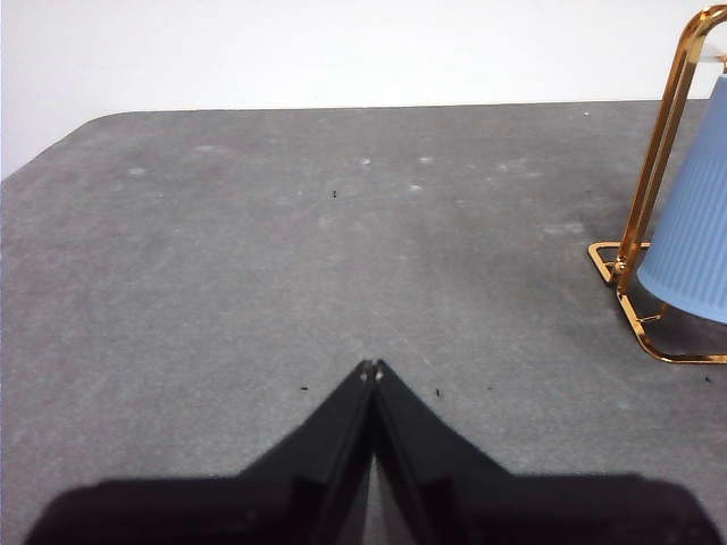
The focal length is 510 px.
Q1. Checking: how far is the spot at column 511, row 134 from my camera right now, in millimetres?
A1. 600

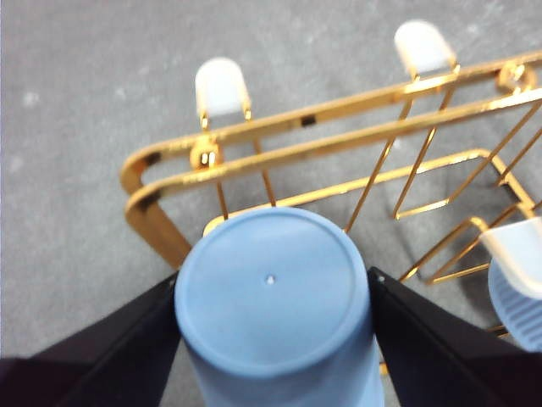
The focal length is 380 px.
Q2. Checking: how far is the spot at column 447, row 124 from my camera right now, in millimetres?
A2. 107

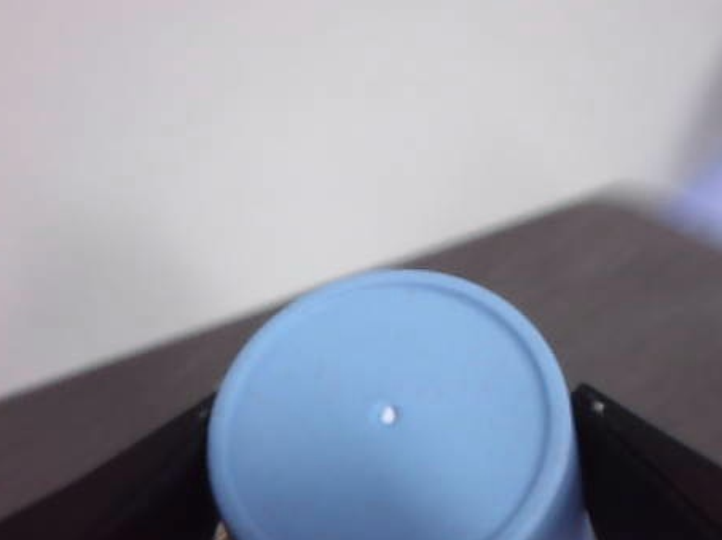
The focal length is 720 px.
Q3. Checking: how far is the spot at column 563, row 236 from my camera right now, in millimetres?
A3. 1045

